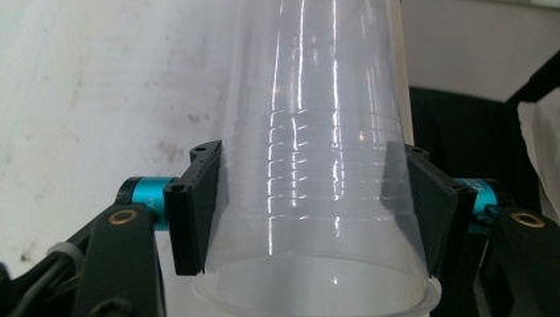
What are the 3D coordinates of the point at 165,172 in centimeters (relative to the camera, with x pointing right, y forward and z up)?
(-8.5, 21.2, -1.0)

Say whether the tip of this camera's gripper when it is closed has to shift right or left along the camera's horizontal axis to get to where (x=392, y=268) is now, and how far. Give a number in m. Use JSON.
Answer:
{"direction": "right", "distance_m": 0.021}

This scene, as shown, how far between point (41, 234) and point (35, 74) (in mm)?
132

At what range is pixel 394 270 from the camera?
0.077 meters

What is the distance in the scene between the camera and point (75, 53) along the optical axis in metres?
0.241

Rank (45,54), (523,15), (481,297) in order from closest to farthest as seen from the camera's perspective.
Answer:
(481,297) < (45,54) < (523,15)

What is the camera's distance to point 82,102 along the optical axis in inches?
8.94

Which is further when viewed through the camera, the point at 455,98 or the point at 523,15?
the point at 523,15

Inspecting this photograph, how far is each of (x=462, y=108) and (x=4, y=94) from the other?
500 mm

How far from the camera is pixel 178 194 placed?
73 millimetres

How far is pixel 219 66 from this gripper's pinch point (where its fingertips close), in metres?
0.165

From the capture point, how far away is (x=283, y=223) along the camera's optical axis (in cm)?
7.9

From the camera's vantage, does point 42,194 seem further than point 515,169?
No

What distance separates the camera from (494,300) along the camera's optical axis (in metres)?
0.063

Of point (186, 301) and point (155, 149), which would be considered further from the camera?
point (155, 149)

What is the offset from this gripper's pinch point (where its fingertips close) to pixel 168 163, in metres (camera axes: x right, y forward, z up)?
(-0.093, 0.101, 0.004)

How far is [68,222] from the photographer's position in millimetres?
199

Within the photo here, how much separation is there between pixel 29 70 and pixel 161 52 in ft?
0.352

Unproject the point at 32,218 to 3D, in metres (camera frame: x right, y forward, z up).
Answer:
(-0.173, 0.199, -0.042)

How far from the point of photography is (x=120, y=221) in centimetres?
6.8

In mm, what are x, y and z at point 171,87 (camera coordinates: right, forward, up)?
(-89, 234, 58)

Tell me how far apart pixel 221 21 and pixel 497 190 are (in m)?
0.249

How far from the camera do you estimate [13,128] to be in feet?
0.716

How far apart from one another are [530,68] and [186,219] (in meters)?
1.408

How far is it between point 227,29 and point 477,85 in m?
1.082

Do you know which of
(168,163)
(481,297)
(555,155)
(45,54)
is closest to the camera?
(481,297)

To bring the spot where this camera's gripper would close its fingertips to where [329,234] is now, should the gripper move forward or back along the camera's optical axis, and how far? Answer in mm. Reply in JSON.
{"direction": "back", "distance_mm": 36}
